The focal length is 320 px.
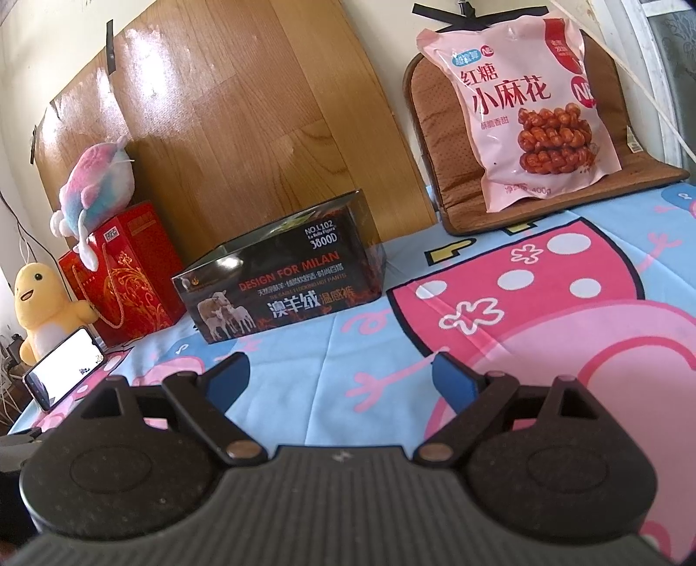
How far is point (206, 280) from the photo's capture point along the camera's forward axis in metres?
0.294

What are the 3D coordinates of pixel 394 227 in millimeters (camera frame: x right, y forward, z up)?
(80, 454, 74)

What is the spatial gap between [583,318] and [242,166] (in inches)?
17.90

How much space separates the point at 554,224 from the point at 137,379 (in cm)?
46.8

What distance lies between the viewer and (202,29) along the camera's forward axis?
1.127 feet

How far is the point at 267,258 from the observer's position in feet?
0.895

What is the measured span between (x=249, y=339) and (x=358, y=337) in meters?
0.122

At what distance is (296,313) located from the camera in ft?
0.950

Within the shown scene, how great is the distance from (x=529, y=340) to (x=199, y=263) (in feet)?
1.116

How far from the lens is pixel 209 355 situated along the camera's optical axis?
30.2 cm

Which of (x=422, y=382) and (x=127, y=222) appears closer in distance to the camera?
(x=422, y=382)

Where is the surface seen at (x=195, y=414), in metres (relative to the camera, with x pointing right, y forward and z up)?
(-0.034, 0.067, -0.032)

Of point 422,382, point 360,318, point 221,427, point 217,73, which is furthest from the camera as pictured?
point 217,73

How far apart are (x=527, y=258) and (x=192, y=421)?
9.86 inches

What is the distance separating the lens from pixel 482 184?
350mm

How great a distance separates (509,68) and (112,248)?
58.3cm

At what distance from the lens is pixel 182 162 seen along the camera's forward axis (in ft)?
1.491

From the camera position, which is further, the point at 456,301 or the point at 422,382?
the point at 456,301

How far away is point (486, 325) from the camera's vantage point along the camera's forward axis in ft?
0.602

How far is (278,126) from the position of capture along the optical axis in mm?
410

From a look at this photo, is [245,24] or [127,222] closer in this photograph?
[245,24]

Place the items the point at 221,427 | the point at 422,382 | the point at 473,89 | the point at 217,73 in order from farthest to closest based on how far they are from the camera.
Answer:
the point at 217,73 → the point at 473,89 → the point at 422,382 → the point at 221,427

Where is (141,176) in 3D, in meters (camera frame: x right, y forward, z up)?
(-0.349, 0.473, 0.180)
